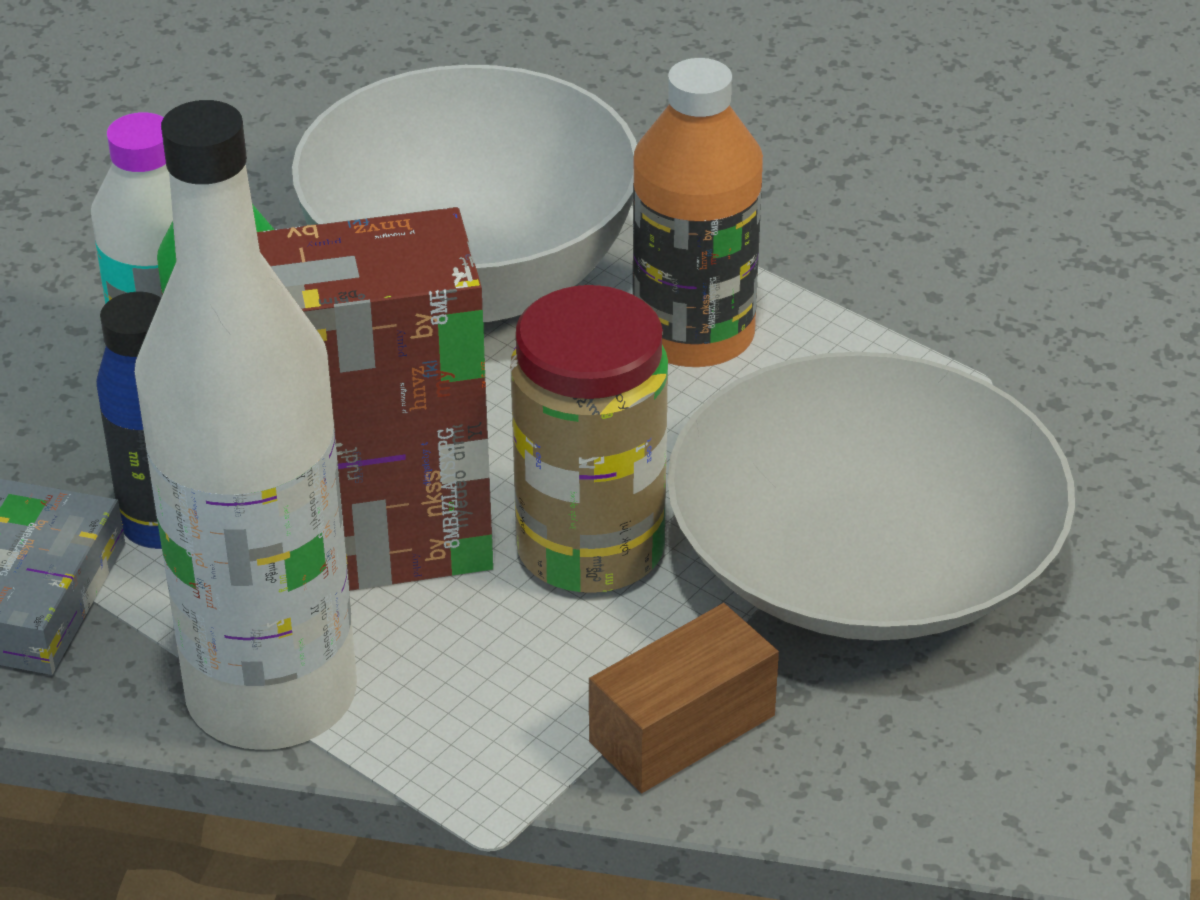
Input: Check whether the distance from the camera to the bowl at column 870, row 494 exceeds 2.6 m. Reply YES or NO.
Output: NO.
Input: Say whether the jar at column 589, row 438 sits closer to the lens than the spot at pixel column 30, row 367 does. Reply YES or NO.
Output: YES.
Input: is the bottle at column 698, row 219 closer than 0.6 m to the camera
Reply YES or NO.
Output: NO.
Input: So which is further, the spot at pixel column 733, row 659 or the spot at pixel column 388, row 155?
Output: The spot at pixel column 388, row 155.
Input: how far away is the spot at pixel column 856, row 525 from the camera in this shot
No need to be exact.
Output: About 1.3 m.
